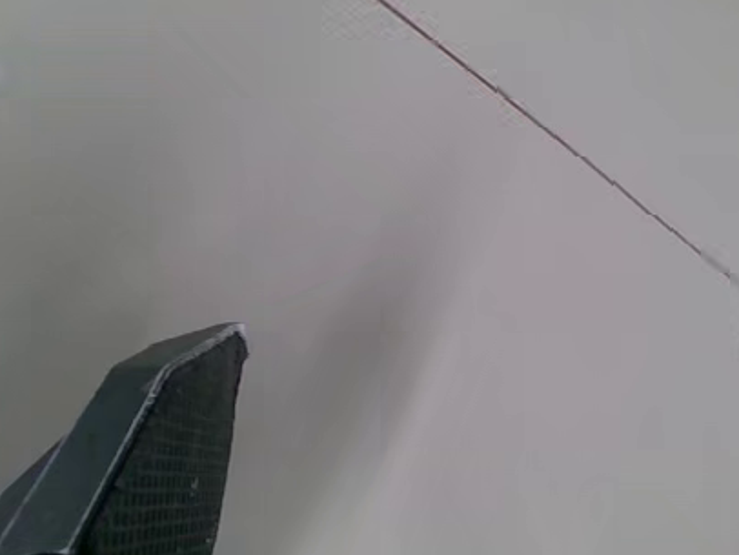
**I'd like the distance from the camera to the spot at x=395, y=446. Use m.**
around 0.153 metres

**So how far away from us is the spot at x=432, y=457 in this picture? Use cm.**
around 15.5 centimetres

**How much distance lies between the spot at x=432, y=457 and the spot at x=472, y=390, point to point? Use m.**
around 0.021 metres

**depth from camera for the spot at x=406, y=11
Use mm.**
around 220 millimetres

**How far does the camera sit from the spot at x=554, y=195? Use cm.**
around 21.4 centimetres

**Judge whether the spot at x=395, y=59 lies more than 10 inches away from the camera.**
no

